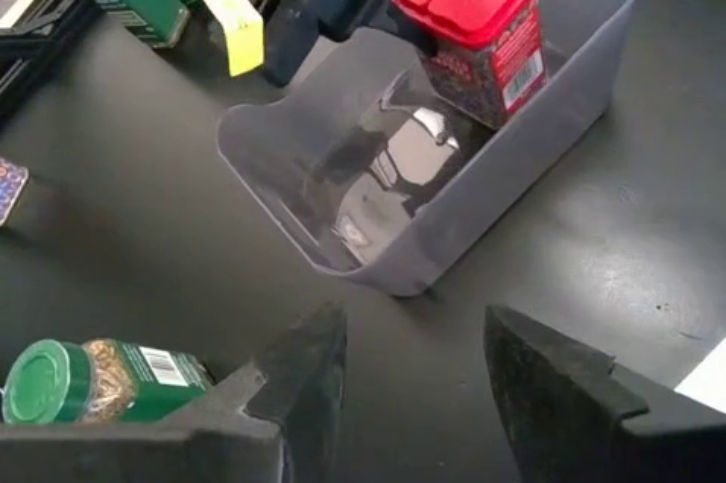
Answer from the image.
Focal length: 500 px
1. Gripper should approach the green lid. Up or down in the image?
down
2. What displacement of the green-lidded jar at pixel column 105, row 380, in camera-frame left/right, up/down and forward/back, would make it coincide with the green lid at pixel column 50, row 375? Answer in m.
left 0.018, then up 0.006, then back 0.014
